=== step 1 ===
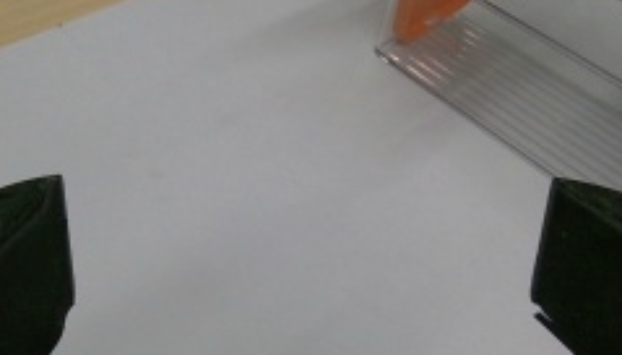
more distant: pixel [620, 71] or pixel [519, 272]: pixel [620, 71]
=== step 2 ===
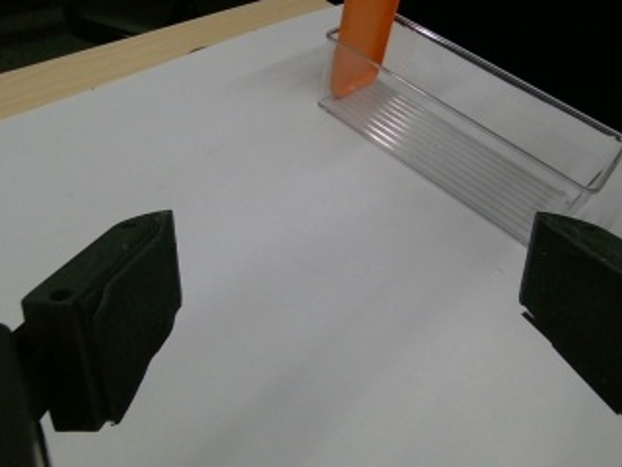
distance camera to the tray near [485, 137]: 32.2 centimetres
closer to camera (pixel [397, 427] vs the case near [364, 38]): pixel [397, 427]
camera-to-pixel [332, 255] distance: 31.6 centimetres
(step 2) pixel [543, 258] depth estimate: 9.0 centimetres
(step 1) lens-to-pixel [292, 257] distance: 28.4 centimetres
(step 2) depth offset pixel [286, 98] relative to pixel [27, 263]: 15.2 centimetres
